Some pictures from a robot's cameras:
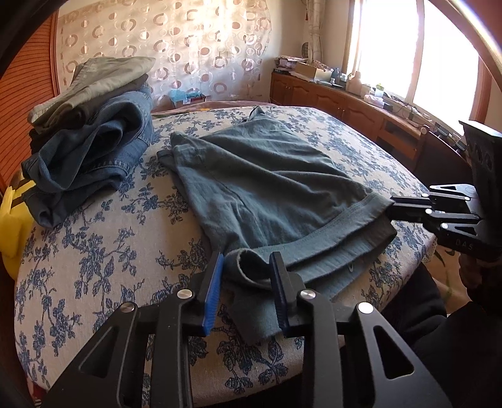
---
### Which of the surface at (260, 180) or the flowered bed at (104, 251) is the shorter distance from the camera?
The flowered bed at (104, 251).

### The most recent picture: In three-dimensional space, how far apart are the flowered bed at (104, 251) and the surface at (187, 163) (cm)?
Approx. 13.6 centimeters.

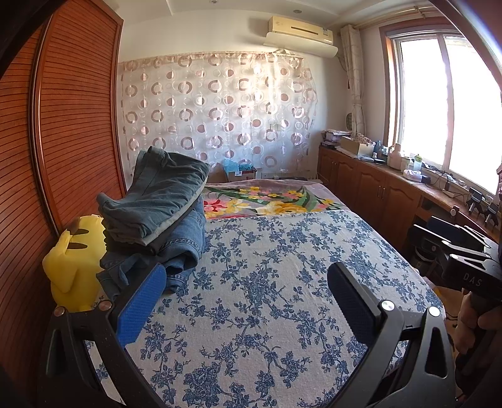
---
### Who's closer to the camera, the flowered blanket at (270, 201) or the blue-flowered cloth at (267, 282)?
The blue-flowered cloth.

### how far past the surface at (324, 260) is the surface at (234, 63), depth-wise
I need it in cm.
Approx. 129.5 centimeters.

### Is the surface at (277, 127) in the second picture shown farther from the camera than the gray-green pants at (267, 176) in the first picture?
Yes.

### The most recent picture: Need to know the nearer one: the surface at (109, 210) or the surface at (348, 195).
The surface at (109, 210).

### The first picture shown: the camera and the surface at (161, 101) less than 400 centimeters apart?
Yes.

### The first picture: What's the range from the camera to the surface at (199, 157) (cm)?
Approx. 21.9 centimeters.

